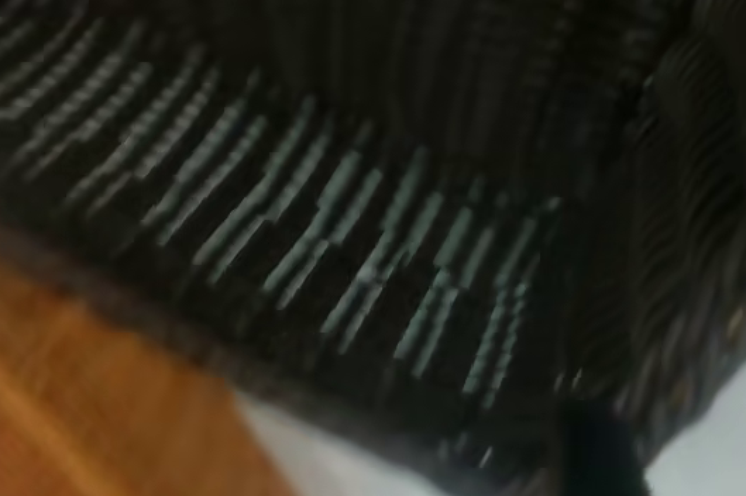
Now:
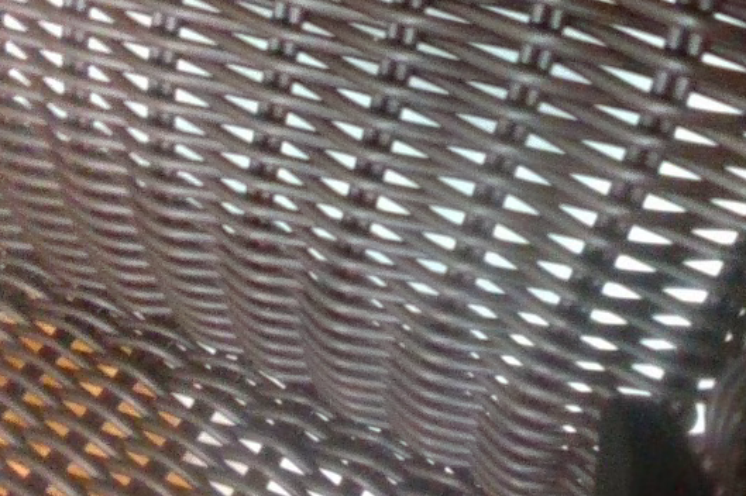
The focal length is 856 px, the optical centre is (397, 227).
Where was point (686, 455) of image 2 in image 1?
on the gripper
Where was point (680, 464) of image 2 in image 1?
on the gripper
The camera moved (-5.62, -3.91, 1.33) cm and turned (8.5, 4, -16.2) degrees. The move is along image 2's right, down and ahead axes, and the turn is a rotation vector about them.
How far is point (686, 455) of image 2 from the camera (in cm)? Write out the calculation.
In image 1: it moves with the camera, so can't triangulate
Estimated depth: about 10.5 cm
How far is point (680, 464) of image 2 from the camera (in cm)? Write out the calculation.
In image 1: it moves with the camera, so can't triangulate
Estimated depth: about 10.2 cm
